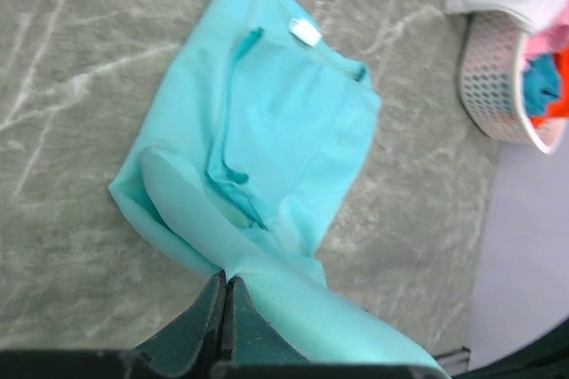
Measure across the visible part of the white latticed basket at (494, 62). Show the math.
True size ≈ 19.4 cm
Edges: (473, 18), (528, 144)
Apparent size = √((528 − 473)² + (144 − 18)²) = 137 px
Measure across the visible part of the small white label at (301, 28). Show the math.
True size ≈ 3.1 cm
Edges: (293, 20), (317, 43)
Apparent size = √((317 − 293)² + (43 − 20)²) = 33 px
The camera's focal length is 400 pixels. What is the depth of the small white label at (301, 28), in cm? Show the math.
Distance = focal length × true size / apparent size = 400 × 3.1 / 33 = 37.6 cm
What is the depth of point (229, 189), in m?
0.328
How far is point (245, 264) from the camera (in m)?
0.158
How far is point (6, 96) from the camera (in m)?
0.235
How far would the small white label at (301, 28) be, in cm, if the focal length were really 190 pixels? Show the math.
Distance = focal length × true size / apparent size = 190 × 3.1 / 33 = 17.8 cm
